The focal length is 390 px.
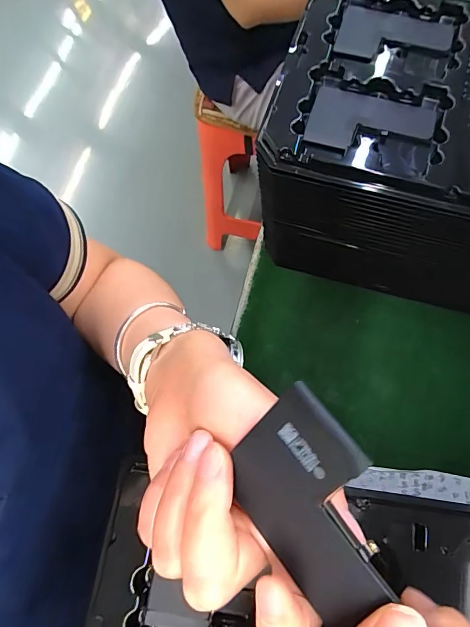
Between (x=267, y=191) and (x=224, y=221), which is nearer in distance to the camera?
(x=267, y=191)

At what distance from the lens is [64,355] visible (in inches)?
11.49

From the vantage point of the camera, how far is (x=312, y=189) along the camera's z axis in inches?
12.27

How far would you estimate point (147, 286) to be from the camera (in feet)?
1.127

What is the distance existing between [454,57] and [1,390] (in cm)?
40.4

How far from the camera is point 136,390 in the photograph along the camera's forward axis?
0.243m

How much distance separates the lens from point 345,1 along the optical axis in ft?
1.200

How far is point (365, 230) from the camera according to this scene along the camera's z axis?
332 millimetres

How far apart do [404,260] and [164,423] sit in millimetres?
264

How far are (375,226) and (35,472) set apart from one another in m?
0.296

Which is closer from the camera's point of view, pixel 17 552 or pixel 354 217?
pixel 17 552

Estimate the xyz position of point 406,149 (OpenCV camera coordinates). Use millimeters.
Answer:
(136, -125, 299)

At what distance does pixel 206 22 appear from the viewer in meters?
0.758

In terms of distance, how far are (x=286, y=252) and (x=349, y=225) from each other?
0.087 metres

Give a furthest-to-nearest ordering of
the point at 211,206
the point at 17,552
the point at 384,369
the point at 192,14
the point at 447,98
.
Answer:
the point at 211,206 > the point at 192,14 > the point at 384,369 > the point at 447,98 > the point at 17,552

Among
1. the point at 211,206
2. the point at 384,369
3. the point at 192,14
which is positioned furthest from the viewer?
the point at 211,206

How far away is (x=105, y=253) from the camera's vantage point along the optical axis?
0.373 metres

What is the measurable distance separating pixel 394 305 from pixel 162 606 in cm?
32.6

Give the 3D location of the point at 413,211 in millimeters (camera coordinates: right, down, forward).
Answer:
(140, -77, 291)

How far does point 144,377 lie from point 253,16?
0.617 m

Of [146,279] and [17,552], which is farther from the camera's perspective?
[146,279]

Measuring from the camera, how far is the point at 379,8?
355mm

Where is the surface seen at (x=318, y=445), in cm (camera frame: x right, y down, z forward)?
(3.1, 4.7, 13.1)
